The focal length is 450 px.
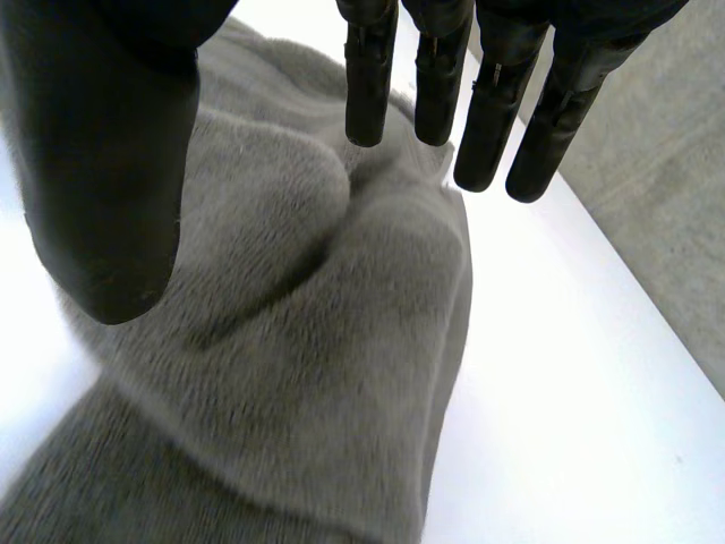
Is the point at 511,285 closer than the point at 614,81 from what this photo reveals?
Yes

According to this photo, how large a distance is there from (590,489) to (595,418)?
0.068 m

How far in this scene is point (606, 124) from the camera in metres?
0.624

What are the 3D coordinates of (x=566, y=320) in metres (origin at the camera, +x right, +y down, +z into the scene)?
(0.212, 0.053, 0.453)

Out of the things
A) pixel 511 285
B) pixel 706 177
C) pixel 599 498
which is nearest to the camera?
pixel 599 498

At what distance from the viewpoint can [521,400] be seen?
0.360 meters

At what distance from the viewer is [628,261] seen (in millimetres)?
613

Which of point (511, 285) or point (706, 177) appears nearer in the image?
point (511, 285)

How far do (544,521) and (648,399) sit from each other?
23.1 cm

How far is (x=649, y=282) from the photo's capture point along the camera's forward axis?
59.4 cm

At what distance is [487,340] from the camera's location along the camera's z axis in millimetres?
374

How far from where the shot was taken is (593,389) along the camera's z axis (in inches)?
16.42

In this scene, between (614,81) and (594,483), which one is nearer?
(594,483)

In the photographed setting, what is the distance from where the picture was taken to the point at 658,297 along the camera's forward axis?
0.587m

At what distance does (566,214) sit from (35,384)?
1.961ft

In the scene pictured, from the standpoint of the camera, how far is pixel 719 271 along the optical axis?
537mm

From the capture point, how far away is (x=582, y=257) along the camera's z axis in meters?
0.549

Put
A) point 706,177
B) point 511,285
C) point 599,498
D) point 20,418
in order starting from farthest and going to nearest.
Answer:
point 706,177
point 511,285
point 599,498
point 20,418

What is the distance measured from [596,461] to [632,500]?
4.6 centimetres

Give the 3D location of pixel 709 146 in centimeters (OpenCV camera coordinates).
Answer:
(42.7, -14.8, 53.7)

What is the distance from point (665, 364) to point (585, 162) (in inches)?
11.82

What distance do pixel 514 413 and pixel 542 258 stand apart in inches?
8.11

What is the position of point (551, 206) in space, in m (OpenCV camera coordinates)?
(0.253, -0.081, 0.585)
